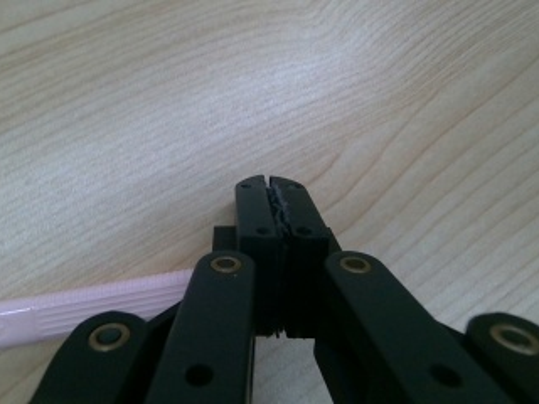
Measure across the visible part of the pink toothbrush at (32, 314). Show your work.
Real span ≈ 1.2 cm
Edge pixels: (29, 298), (37, 340)
Span in pixels = √((37 − 29)² + (340 − 298)²) = 43 px
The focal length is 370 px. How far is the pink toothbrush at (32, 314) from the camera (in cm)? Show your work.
Depth = focal length × real span ÷ span in pixels = 370 × 1.2 ÷ 43 = 10.3 cm
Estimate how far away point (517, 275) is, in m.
0.121
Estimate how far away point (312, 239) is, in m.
0.076
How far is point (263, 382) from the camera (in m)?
0.107
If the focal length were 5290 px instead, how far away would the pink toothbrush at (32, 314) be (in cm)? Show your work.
Depth = focal length × real span ÷ span in pixels = 5290 × 1.2 ÷ 43 = 147.6 cm
